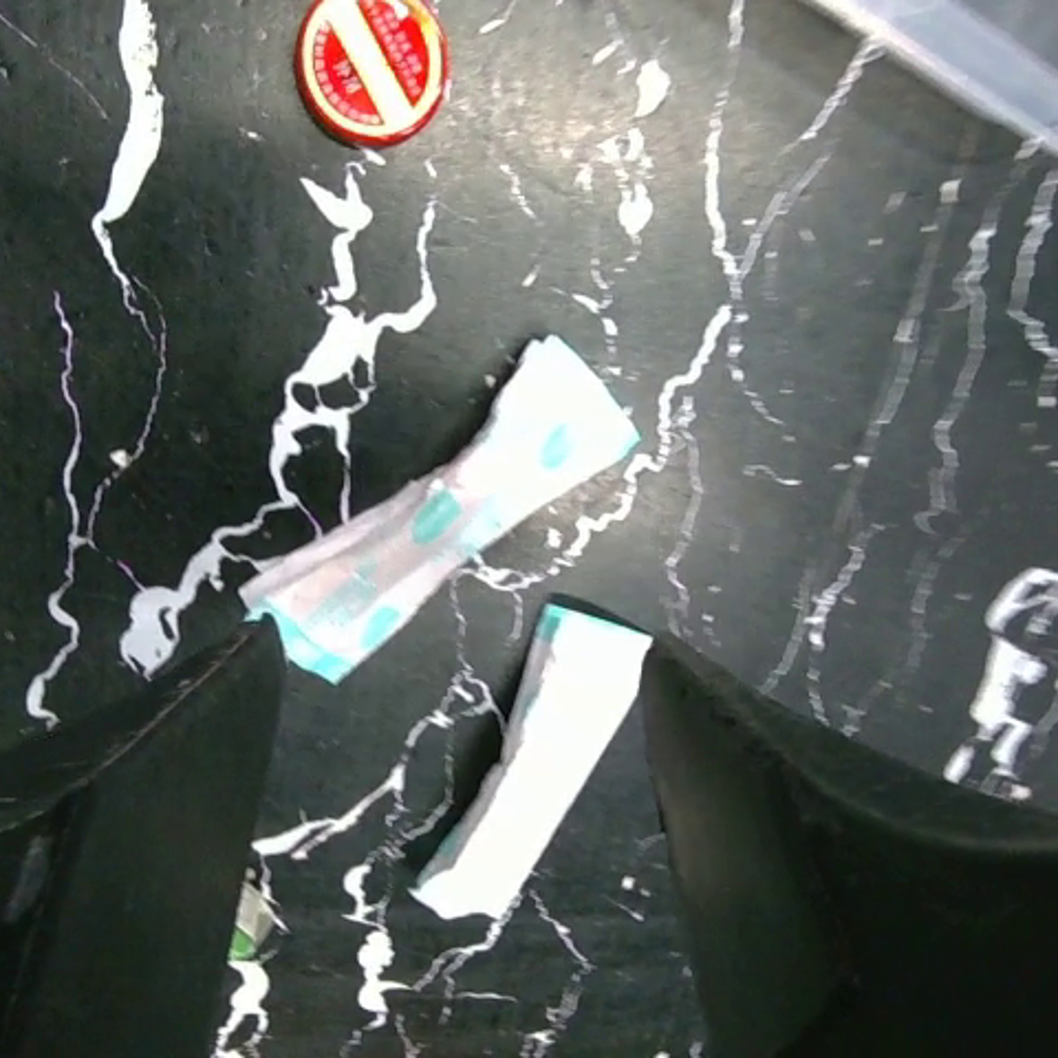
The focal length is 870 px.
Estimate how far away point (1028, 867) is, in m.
0.044
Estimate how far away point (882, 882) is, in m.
0.060
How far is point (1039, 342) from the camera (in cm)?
19.5
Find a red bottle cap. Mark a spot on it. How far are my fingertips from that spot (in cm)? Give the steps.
Where the fingertips would meet: at (456, 645), depth ~ 14.9 cm
Red bottle cap: at (373, 56), depth ~ 14.4 cm
Ahead = object depth - fingertip depth = 14.4 - 14.9 = -0.5 cm
Right of the fingertips ~ -1.4 cm
Down from the fingertips ~ -9.9 cm
Straight-line distance = sqrt(ahead**2 + right**2 + down**2) = sqrt((-0.5)**2 + (-1.4)**2 + (-9.9)**2) = 10.0 cm
